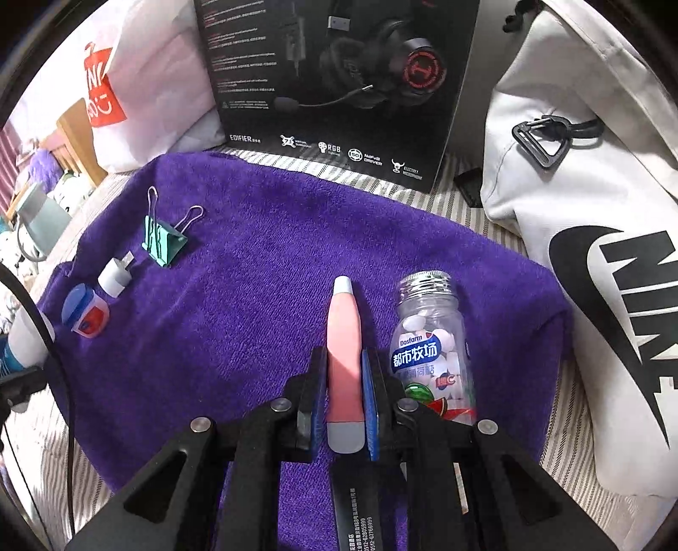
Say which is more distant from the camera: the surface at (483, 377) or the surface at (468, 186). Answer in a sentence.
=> Of the surface at (483, 377) and the surface at (468, 186), the more remote from the camera is the surface at (468, 186).
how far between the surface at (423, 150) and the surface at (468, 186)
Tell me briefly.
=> Straight-line distance, the surface at (423, 150) to the surface at (468, 186): 61mm.
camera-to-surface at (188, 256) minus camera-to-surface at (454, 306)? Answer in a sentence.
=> The depth of the surface at (188, 256) minus the depth of the surface at (454, 306) comes out to 48mm.
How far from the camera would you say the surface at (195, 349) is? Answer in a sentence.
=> Along the camera's viewing axis, the surface at (195, 349) is 127mm out.
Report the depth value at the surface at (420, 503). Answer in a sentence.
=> Looking through the camera, the surface at (420, 503) is about 42mm away.
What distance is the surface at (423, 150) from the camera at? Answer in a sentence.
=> From the lens, the surface at (423, 150) is about 160mm away.
